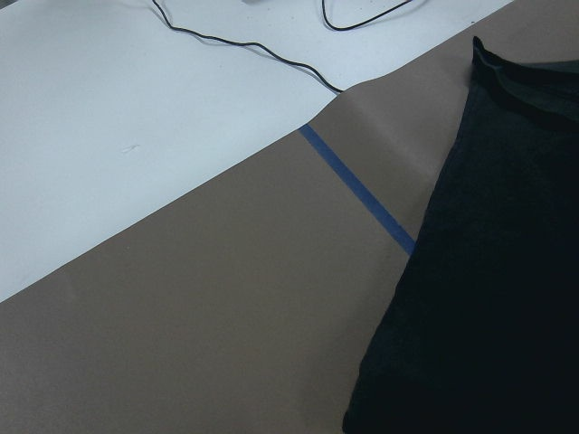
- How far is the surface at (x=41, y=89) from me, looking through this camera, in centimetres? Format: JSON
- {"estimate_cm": 63.1}
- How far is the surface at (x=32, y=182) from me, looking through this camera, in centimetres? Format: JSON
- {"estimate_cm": 54.1}
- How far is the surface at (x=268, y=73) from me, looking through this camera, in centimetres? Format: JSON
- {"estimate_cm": 56.7}
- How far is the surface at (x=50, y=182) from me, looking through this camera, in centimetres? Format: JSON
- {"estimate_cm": 53.6}
